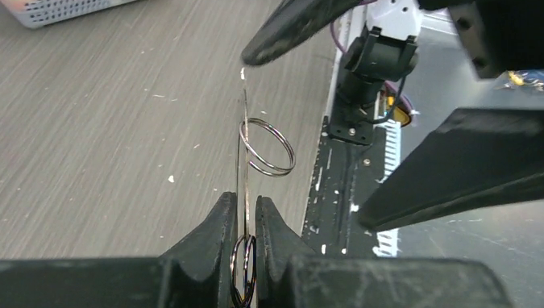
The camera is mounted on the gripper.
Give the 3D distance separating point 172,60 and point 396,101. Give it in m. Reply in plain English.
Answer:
The distance of point 172,60 from point 396,101 is about 0.391 m.
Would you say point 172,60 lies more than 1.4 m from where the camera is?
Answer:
no
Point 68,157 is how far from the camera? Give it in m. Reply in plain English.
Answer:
The distance from the camera to point 68,157 is 0.467 m.
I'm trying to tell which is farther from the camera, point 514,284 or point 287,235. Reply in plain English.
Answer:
Seen from the camera, of point 514,284 and point 287,235 the further one is point 514,284.
